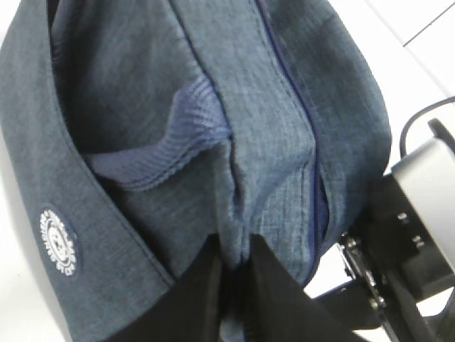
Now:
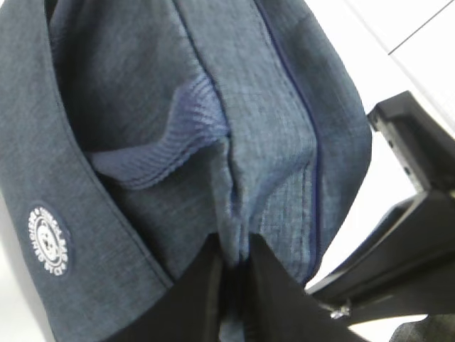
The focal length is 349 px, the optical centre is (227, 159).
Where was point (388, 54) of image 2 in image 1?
[403, 46]
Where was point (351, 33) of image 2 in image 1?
[365, 26]
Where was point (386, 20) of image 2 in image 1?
[401, 11]
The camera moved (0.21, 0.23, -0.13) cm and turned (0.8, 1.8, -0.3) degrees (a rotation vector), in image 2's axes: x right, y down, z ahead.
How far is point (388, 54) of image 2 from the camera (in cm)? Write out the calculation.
Match in image 1: (403, 46)
Lens distortion: small
With the camera's turn undone = (403, 46) rotated by (-0.8, -1.8, 0.3) degrees = (389, 54)
Parallax in x = 389 - 388 = 1 px, too small to triangulate
Depth by eye ≈ 80.7 cm
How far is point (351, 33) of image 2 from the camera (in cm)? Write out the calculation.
Match in image 1: (365, 26)
Lens distortion: small
With the camera's turn undone = (365, 26) rotated by (-0.8, -1.8, 0.3) degrees = (352, 34)
Parallax in x = 352 - 351 = 1 px, too small to triangulate
Depth by eye ≈ 73.3 cm
